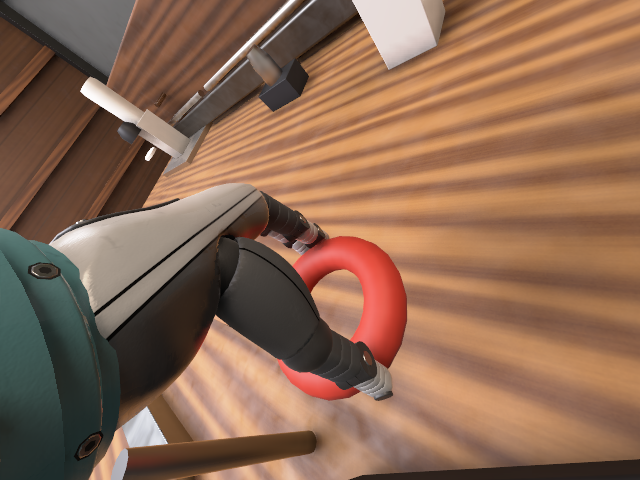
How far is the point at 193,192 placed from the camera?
3.262ft

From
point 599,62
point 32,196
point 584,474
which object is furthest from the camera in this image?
point 32,196

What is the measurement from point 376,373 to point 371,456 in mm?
177

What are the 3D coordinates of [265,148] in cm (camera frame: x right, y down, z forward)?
(-15.2, -25.5, 71.6)

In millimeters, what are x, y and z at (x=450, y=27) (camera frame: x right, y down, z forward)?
(216, -352, 425)

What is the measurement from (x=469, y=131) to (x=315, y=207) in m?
0.246

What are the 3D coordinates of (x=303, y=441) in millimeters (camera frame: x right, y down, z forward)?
(-17, 204, 259)

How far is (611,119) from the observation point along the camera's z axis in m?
0.227

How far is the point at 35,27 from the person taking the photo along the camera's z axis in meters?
1.816

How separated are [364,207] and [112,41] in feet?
7.964

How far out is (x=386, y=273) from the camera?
155 millimetres

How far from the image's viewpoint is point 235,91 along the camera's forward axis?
1017 millimetres

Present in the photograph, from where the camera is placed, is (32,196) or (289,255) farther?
(32,196)

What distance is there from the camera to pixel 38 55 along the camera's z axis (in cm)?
185.4

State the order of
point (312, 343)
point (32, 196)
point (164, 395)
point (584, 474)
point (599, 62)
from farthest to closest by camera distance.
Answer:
point (32, 196), point (164, 395), point (599, 62), point (584, 474), point (312, 343)

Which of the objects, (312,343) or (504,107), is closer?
(312,343)

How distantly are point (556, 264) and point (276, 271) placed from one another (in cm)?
24.0

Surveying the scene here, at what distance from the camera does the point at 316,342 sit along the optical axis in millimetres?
96

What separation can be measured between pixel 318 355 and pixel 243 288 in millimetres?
39

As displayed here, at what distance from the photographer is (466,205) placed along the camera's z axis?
0.278m

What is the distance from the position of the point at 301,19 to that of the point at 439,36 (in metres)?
0.452

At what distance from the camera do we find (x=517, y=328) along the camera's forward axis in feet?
0.679
